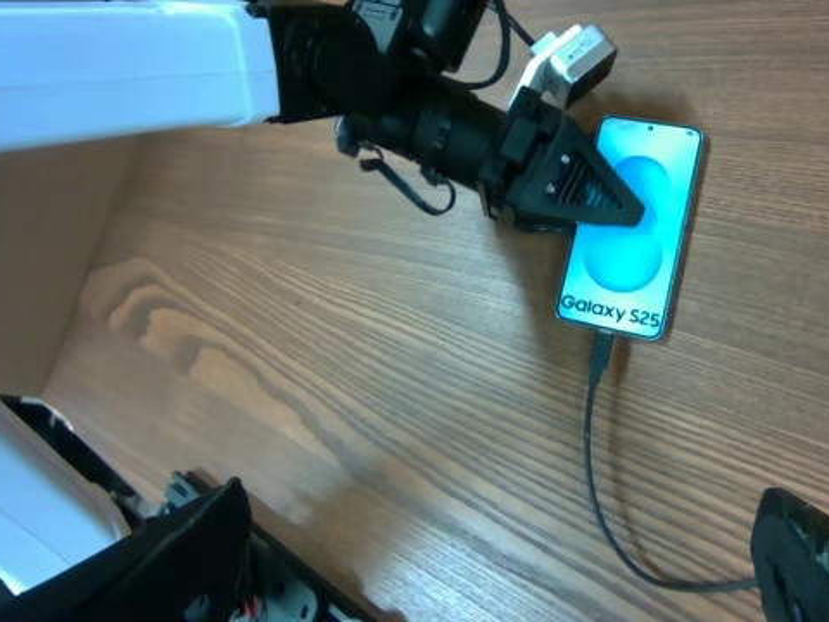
Relative to where the hand is now, is the phone @ (622,260) left or right?
right
How much does the wrist need to advance for the fingertips to be even with the phone @ (622,260) in mm?
around 278 millimeters
